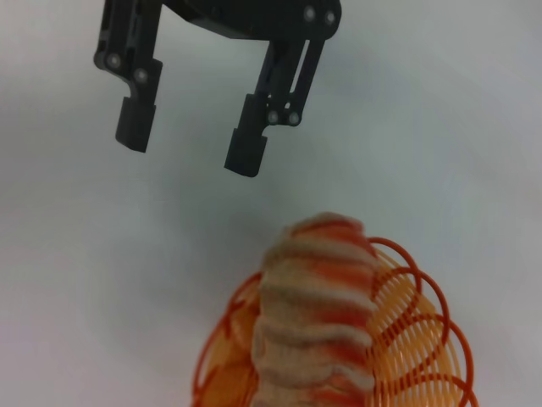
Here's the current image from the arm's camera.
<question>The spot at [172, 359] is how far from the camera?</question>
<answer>26.2 cm</answer>
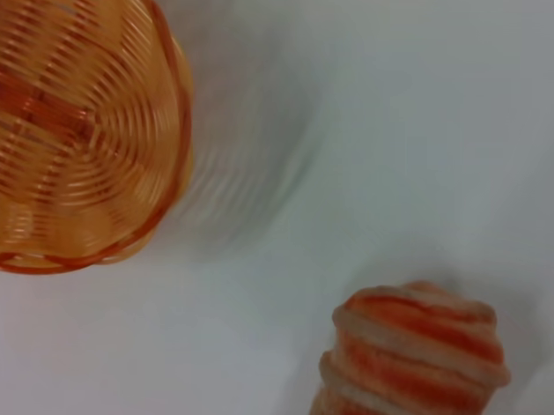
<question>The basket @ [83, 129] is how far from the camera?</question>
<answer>21.5 cm</answer>
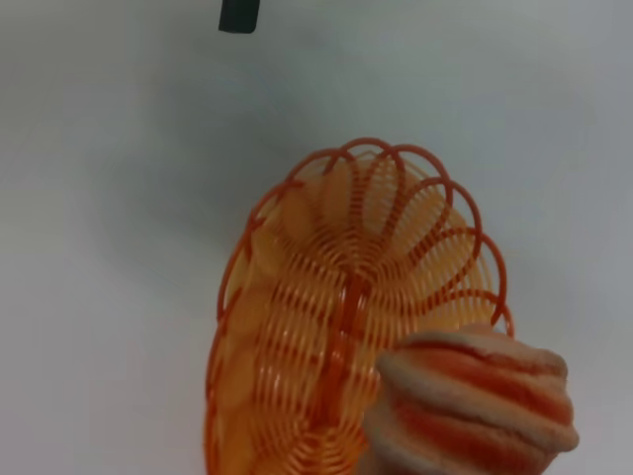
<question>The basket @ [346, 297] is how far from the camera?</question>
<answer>28.5 cm</answer>
